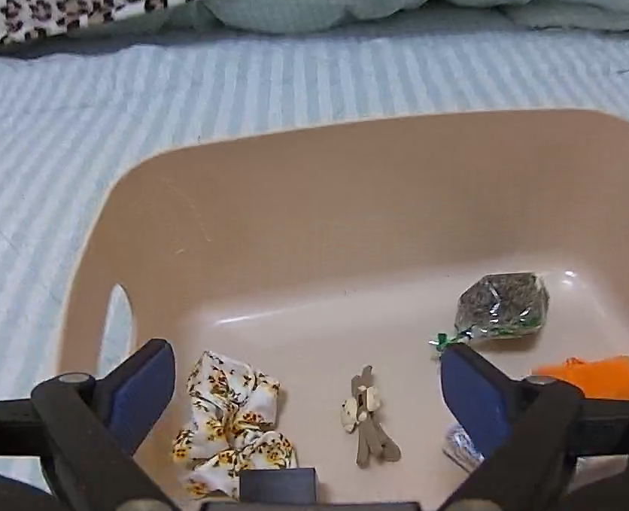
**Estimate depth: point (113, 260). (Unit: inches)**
9.7 in.

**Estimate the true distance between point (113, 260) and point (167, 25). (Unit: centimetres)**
47.8 cm.

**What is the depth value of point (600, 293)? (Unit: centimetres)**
32.8 cm.

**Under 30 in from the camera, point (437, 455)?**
Yes.

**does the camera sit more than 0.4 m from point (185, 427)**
No.

